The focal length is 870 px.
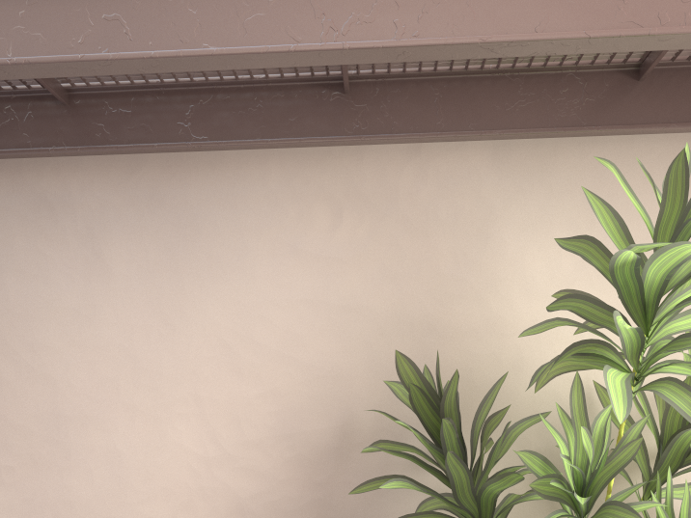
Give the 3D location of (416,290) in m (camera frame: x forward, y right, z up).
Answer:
(2.78, 0.22, -0.10)

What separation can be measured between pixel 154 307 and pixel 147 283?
79 millimetres

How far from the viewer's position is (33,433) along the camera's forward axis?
9.04ft

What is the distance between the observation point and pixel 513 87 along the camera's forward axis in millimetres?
2847

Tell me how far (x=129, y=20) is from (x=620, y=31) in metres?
1.10

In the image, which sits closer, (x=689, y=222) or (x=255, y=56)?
(x=689, y=222)

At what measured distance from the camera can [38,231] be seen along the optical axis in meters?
2.86

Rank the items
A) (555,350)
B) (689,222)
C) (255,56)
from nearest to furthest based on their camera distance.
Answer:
(689,222)
(255,56)
(555,350)

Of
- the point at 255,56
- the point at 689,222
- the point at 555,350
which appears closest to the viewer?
the point at 689,222

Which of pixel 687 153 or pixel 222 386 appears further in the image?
pixel 222 386

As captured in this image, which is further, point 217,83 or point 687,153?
point 217,83

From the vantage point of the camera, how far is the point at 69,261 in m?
2.84

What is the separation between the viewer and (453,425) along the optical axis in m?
2.24

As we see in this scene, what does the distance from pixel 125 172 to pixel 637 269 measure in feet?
5.29

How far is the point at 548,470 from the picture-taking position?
206 centimetres

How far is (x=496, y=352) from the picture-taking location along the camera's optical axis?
274 cm

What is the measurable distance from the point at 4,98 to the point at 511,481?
1963 mm

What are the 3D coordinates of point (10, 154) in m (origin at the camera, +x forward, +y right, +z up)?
(2.85, -1.04, 0.31)

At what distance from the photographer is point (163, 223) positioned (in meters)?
2.84

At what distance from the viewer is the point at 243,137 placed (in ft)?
9.37

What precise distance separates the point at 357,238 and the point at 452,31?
810mm

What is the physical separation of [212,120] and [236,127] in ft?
0.26

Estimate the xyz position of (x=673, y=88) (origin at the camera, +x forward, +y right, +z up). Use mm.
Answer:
(2826, 966, 482)
